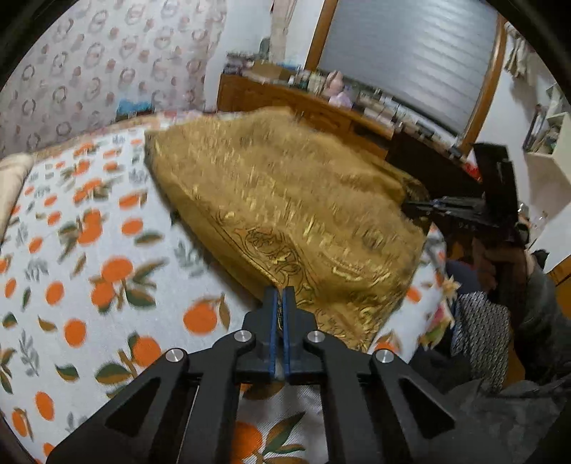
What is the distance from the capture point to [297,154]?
0.843 ft

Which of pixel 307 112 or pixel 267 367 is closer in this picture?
pixel 267 367

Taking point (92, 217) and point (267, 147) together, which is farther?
point (267, 147)

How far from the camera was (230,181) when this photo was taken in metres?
0.19

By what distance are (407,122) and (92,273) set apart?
5.539ft

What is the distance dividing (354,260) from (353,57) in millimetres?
1899

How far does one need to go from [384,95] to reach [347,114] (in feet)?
1.76

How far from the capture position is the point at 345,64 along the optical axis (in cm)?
131.8

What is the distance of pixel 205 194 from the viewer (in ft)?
0.54

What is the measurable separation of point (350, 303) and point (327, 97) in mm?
1670

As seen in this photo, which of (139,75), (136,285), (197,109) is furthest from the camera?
(197,109)

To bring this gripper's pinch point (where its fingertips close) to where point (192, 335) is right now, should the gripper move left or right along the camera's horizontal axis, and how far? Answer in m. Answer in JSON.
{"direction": "left", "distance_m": 0.053}

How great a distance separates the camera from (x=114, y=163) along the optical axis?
0.695 ft

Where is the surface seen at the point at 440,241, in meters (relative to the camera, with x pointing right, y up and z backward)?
(0.248, -0.001, -0.276)

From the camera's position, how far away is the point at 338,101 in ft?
3.85

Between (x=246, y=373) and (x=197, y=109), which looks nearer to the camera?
(x=246, y=373)

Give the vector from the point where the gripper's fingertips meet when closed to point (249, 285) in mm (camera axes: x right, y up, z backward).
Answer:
(-19, 5, -13)

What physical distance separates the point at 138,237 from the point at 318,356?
16.1 centimetres

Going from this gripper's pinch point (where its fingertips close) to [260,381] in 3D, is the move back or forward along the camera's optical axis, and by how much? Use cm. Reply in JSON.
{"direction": "back", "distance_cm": 6.2}

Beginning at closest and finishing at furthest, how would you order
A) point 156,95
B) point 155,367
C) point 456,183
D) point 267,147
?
point 155,367
point 267,147
point 456,183
point 156,95

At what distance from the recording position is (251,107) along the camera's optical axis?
1610mm

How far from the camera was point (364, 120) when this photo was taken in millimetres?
1091

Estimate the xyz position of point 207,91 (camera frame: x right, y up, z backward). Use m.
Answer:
(-0.706, 1.452, -1.718)

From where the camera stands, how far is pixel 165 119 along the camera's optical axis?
1003mm

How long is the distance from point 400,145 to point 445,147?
716mm

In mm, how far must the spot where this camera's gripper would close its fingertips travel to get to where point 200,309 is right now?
53

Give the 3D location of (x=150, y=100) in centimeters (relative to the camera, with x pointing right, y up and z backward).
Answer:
(-111.0, 120.6, -138.0)
